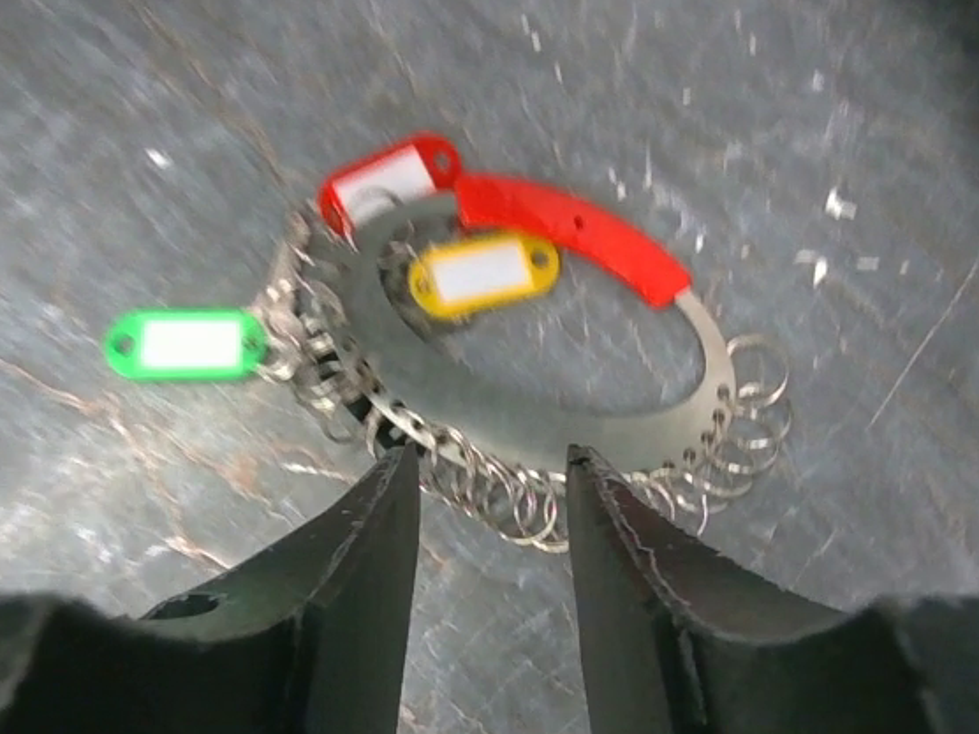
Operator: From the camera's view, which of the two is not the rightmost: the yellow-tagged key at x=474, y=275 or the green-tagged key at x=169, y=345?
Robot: the green-tagged key
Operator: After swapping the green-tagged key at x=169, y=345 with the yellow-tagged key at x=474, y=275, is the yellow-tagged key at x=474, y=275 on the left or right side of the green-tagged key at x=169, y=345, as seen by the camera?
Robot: left
